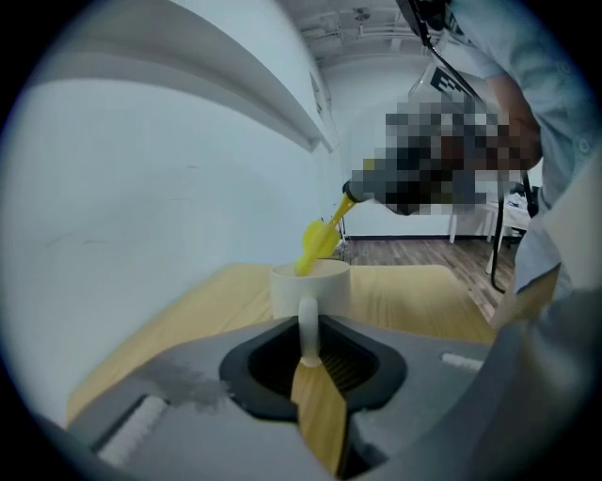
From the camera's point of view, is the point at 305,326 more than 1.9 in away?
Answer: yes
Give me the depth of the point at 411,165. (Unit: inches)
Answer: 3.8
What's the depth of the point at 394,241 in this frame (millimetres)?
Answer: 1851
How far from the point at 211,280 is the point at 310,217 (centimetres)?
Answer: 105.3
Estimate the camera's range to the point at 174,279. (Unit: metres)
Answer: 0.276
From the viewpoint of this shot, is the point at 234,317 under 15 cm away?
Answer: no
